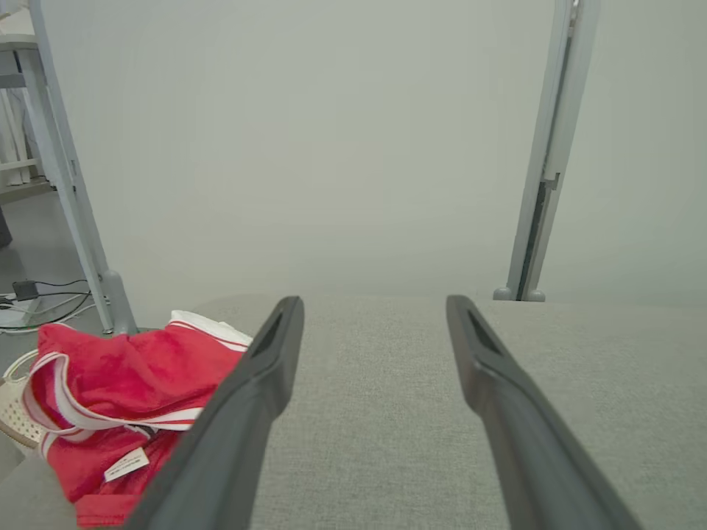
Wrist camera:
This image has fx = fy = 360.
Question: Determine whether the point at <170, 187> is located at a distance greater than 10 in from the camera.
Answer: Yep

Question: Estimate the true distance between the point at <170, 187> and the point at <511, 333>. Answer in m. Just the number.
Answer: 0.770

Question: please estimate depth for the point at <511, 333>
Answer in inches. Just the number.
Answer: 15.9

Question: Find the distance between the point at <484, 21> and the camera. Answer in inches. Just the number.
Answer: 24.9

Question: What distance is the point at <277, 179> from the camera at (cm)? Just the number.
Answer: 79.5

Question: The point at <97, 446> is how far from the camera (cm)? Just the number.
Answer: 25.5

